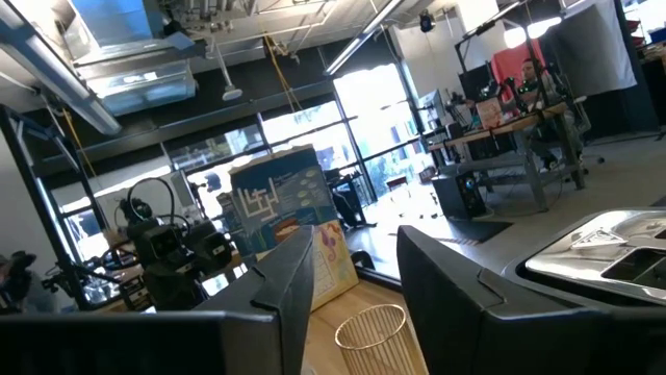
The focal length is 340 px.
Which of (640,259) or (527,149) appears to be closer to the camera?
(640,259)

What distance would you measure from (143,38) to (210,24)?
660 millimetres

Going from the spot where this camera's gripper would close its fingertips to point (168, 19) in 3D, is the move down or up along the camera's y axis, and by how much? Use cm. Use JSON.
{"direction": "up", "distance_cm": 155.4}

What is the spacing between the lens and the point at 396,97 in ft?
16.678

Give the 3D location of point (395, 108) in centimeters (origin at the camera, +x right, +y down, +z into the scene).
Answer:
(98.0, -118.5, 505.9)

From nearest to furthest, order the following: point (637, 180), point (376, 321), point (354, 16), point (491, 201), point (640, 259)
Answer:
point (640, 259)
point (376, 321)
point (637, 180)
point (491, 201)
point (354, 16)

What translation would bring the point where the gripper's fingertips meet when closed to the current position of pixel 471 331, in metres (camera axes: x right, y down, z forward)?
(0.017, 0.010, -0.044)

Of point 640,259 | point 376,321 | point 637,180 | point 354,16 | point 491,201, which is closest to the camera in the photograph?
point 640,259

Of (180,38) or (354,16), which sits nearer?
(180,38)

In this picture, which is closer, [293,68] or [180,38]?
[180,38]

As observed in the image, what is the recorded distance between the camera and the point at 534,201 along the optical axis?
3.025m

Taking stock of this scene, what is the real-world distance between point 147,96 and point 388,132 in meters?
3.256

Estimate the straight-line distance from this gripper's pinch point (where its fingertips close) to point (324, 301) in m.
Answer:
0.605

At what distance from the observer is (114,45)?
10.472ft

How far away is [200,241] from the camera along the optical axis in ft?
1.841

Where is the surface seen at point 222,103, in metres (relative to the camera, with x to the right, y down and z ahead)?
(-1.494, -1.159, 4.632)

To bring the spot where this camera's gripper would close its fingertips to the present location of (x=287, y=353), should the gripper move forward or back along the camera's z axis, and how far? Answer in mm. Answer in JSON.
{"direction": "back", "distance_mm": 44}

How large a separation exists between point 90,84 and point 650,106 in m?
6.050

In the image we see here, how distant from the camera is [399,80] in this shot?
510.2cm

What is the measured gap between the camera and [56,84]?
9.699 feet

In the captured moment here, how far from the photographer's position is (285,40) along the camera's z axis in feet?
14.744

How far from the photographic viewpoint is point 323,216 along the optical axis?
2.413ft

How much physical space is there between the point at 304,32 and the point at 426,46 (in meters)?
1.762

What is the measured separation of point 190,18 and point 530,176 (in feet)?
11.573

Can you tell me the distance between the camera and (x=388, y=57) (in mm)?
5116

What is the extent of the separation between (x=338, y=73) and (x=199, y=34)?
2.081 m

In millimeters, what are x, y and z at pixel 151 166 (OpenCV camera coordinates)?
(-2319, -281, 4340)
